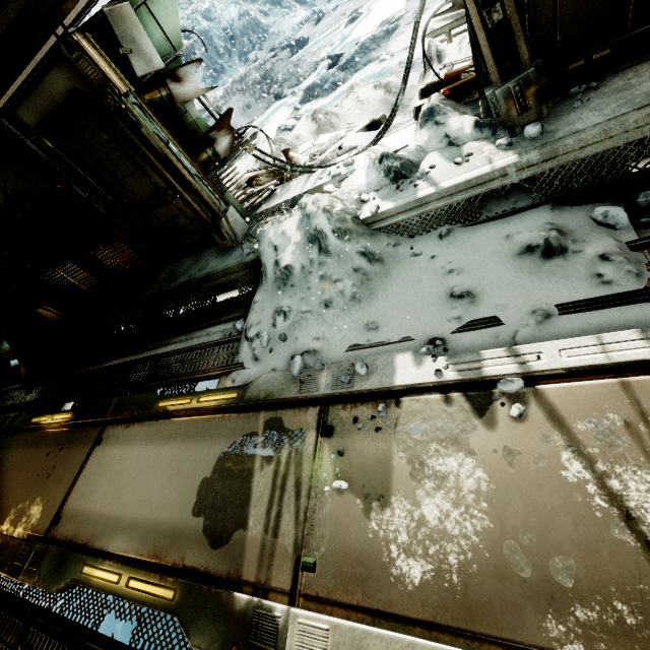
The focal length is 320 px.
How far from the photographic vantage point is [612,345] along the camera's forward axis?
2092mm

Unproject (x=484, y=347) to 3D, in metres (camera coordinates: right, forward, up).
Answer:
(1.26, 2.55, -0.18)

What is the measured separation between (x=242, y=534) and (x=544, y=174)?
13.8 ft

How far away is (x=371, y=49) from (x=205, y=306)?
38.2 ft

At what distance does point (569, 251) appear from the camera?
255 centimetres

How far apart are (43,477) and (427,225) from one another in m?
6.16

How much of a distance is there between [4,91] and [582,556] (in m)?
6.87

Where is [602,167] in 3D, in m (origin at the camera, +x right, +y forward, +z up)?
(2.58, 3.02, 1.47)

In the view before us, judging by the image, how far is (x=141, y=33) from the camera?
3678mm

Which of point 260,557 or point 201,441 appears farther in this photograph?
point 201,441

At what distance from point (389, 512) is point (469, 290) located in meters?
1.87

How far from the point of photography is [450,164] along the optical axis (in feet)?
11.2

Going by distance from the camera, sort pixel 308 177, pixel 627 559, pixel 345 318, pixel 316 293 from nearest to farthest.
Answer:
1. pixel 627 559
2. pixel 345 318
3. pixel 316 293
4. pixel 308 177

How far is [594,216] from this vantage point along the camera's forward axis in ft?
8.74

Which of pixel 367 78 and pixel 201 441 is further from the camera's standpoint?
pixel 367 78

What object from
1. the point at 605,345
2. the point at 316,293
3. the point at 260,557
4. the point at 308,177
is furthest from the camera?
the point at 308,177

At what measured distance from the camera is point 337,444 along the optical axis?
2.69 m

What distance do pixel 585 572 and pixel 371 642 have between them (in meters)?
1.20

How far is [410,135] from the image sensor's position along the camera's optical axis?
4.21 metres

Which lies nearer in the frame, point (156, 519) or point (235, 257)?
point (156, 519)

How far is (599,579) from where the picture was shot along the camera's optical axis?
1587 millimetres

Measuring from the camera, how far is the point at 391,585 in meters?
1.97

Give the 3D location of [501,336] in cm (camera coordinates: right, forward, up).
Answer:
(136, 252, -9)
